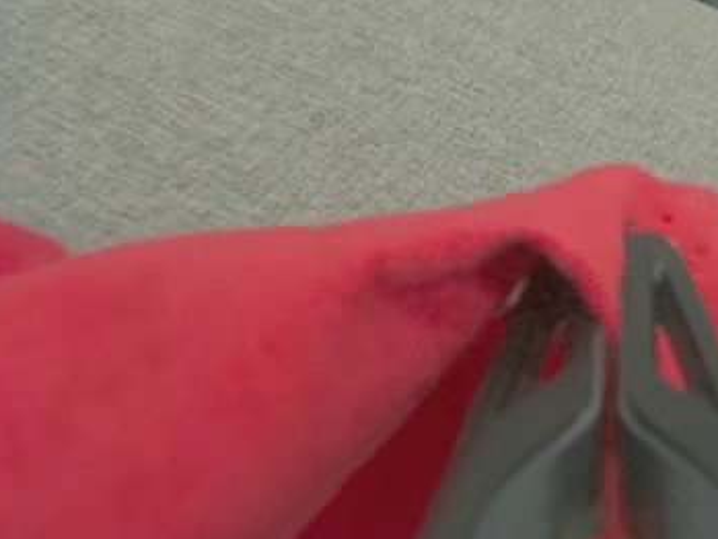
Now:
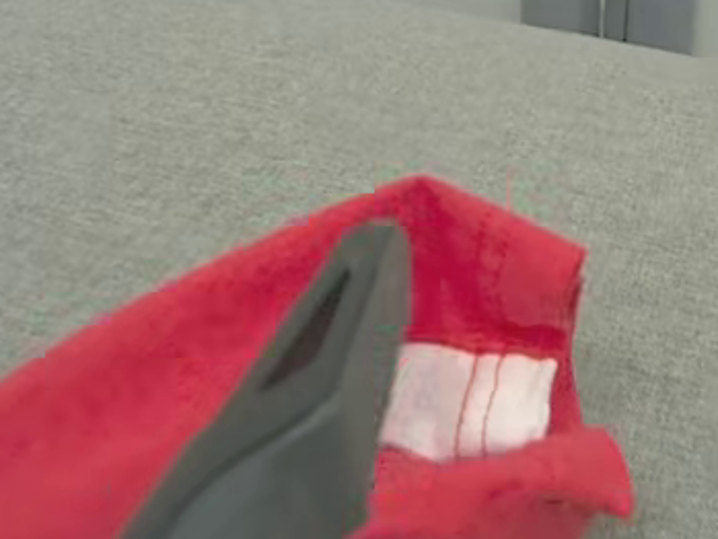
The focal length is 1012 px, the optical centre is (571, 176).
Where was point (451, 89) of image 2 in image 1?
[592, 43]
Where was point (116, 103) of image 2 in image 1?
out of view
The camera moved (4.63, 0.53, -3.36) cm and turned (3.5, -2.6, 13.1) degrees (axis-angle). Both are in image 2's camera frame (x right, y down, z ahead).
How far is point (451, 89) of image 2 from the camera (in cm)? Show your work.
Same point in image 1: (592, 43)
Lens distortion: small
Without the rotation = (592, 43) rotated by (-3.5, 2.6, -13.1) degrees = (614, 98)
Shift in x = 614 - 451 = 163 px
Pixels from centre = 614 - 571 = 43 px
Depth = (focal length · move right - pixels from centre · move ahead) / shift = (1012 · 4.63 - 43 · (-3.36)) / 163 = (4685.56 - (-144.48)) / 163 = 4830.04 / 163 = 29.6 cm
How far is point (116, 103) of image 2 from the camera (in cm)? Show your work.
Same point in image 1: out of view, so can't triangulate
Depth ≈ 28.3 cm
